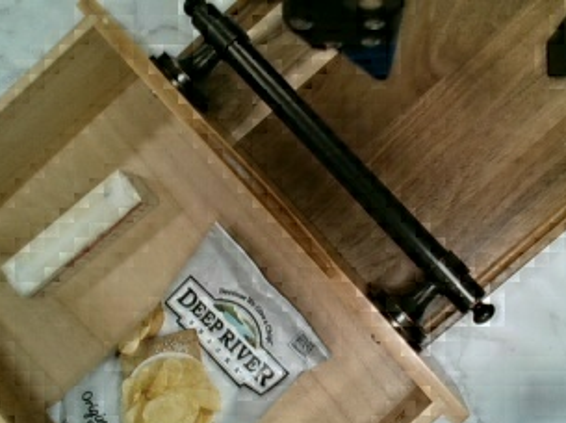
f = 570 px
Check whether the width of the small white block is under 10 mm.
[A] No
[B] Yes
A
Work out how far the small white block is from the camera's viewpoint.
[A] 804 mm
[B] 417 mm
B
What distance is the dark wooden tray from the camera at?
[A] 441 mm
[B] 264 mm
A
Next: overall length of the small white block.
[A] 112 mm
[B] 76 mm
A
